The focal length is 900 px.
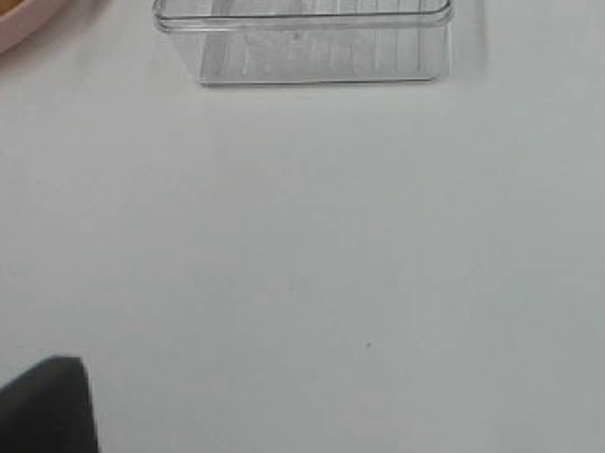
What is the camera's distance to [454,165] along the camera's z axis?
394 millimetres

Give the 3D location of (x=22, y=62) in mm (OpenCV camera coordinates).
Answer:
(-137, -82, 465)

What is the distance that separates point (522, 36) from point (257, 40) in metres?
0.13

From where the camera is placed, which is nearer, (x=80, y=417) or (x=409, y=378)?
(x=80, y=417)

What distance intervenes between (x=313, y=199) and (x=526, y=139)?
0.10 metres

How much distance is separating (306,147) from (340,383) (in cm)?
11.5

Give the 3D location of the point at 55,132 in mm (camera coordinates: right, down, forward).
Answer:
(-114, -44, 438)

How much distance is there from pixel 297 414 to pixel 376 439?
0.03 metres

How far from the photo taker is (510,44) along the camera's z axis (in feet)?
1.40

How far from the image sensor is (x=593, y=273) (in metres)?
0.36

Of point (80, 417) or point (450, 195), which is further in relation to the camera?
point (450, 195)

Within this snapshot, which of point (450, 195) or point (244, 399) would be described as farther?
point (450, 195)

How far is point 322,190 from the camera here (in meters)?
0.40

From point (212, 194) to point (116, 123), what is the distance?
0.07 meters

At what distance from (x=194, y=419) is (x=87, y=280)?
8.0 centimetres

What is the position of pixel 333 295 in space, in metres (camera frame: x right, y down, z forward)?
(0.013, 0.028, 0.371)

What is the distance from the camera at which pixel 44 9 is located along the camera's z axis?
18.14 inches

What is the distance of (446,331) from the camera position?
13.97 inches

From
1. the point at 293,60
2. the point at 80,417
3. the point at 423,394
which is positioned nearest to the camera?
the point at 80,417

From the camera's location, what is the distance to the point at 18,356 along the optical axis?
0.38 m

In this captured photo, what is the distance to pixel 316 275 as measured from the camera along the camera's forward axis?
37.7cm

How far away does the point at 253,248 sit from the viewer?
0.39 meters

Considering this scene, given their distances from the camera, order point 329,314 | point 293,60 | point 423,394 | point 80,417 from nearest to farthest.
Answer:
point 80,417, point 423,394, point 329,314, point 293,60
